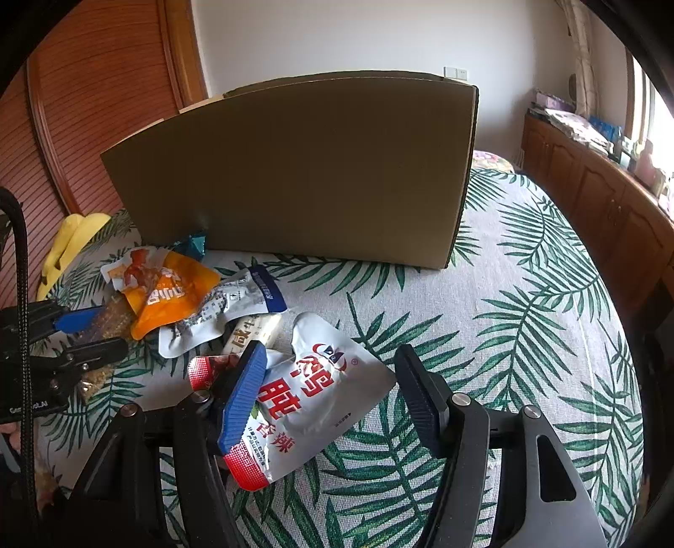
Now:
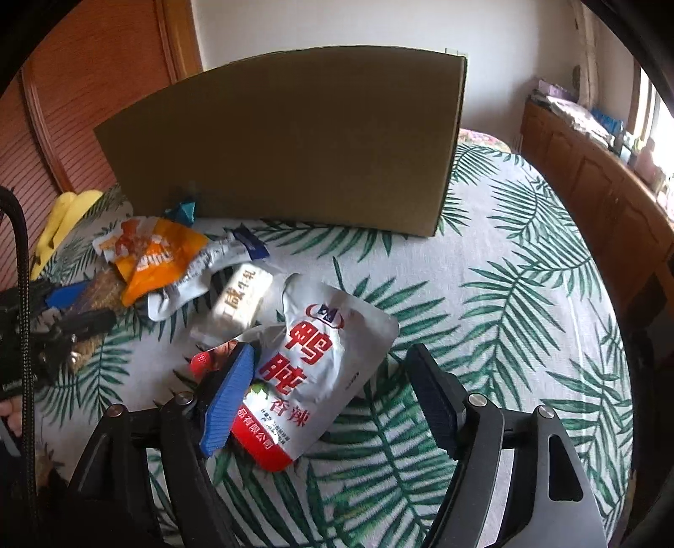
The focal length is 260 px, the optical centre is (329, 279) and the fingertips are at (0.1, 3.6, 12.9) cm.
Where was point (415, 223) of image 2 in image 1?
[428, 255]
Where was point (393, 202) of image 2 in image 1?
[406, 235]
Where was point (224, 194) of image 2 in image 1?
[235, 229]
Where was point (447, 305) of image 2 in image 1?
[462, 338]
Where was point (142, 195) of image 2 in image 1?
[152, 226]
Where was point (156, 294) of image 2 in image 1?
[168, 329]
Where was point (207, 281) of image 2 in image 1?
[221, 327]
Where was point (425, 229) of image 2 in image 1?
[438, 261]
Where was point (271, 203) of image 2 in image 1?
[282, 238]
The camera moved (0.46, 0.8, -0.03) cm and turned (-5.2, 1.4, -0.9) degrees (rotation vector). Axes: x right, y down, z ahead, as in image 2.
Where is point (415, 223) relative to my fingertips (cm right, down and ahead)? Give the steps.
Same point in image 1: (428, 255)
Lens distortion: too large to triangulate
Depth ≈ 16.3 cm
Right of the camera ≈ 5.7 cm
Down from the camera ≈ -3.7 cm
Offset = (right, down, depth) - fingertips = (5.7, -3.7, 16.3) - (0.1, 3.6, 12.9) = (5.6, -7.3, 3.4) cm
Between the fingers? no
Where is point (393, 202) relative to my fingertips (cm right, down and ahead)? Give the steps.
Same point in image 1: (406, 235)
Lens distortion: too large to triangulate
Depth ≈ 15.4 cm
Right of the camera ≈ 4.0 cm
Down from the camera ≈ -4.8 cm
Offset = (right, down, depth) - fingertips = (4.0, -4.8, 15.4) - (0.1, 3.6, 12.9) = (3.9, -8.4, 2.5) cm
Between the fingers? no
